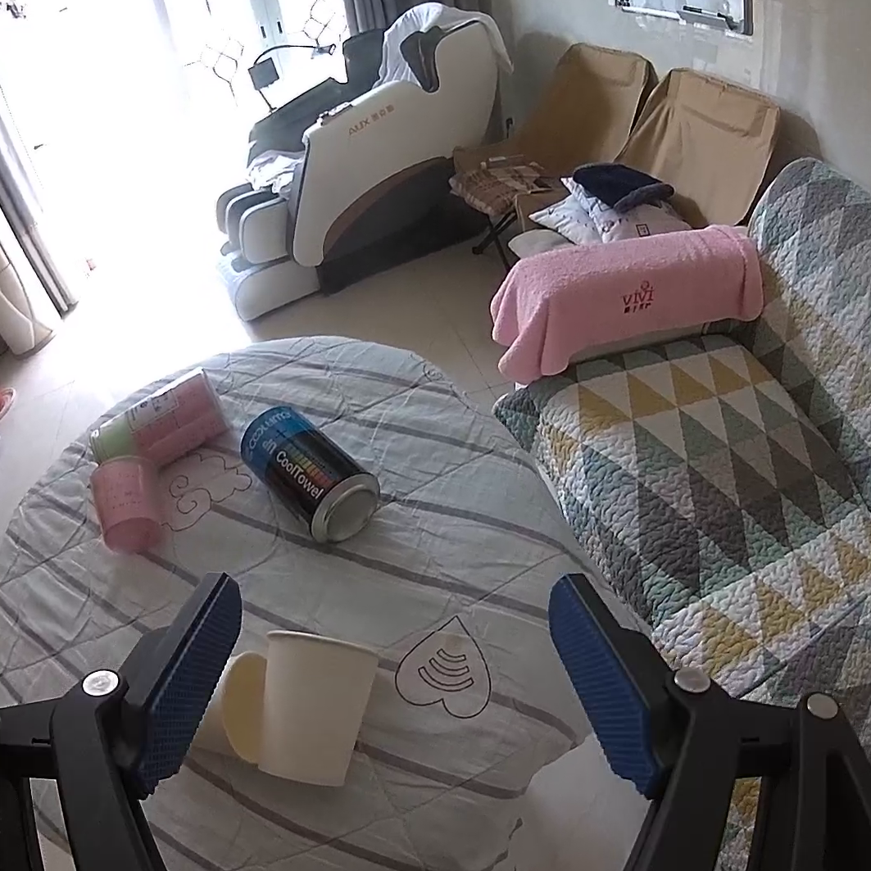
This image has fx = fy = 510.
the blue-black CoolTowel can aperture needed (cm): 5.8
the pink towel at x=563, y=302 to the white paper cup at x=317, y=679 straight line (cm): 77.0
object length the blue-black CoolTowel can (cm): 12.4
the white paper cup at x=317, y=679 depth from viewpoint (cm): 26.8
